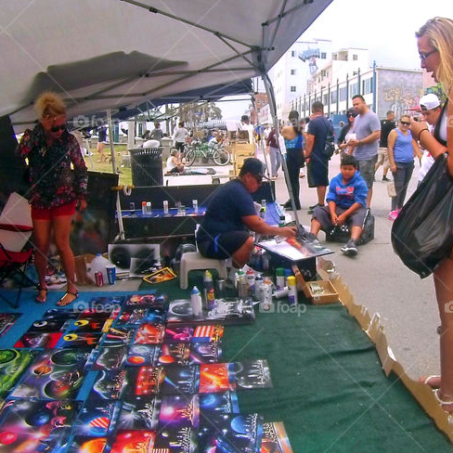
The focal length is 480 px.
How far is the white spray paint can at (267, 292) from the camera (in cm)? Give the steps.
Edge pixels: (266, 277), (266, 311)
Physical span ≈ 29.3 cm
Apparent span = 311 − 277 = 34 px
Depth = focal length × physical span / apparent span = 480 × 29.3 / 34 = 413.6 cm
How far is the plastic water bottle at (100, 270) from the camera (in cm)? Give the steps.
Edge pixels: (101, 255), (96, 286)
Physical span ≈ 32.9 cm
Apparent span = √((101 − 96)² + (286 − 255)²) = 31 px
Depth = focal length × physical span / apparent span = 480 × 32.9 / 31 = 509.4 cm
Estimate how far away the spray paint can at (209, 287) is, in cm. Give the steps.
Edge pixels: (208, 270), (209, 310)
Physical span ≈ 35.6 cm
Apparent span = √((209 − 208)² + (310 − 270)²) = 40 px
Depth = focal length × physical span / apparent span = 480 × 35.6 / 40 = 427.2 cm
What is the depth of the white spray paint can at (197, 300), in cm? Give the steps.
Edge pixels: (194, 286), (197, 317)
Physical span ≈ 25.9 cm
Apparent span = √((197 − 194)² + (317 − 286)²) = 31 px
Depth = focal length × physical span / apparent span = 480 × 25.9 / 31 = 401.0 cm
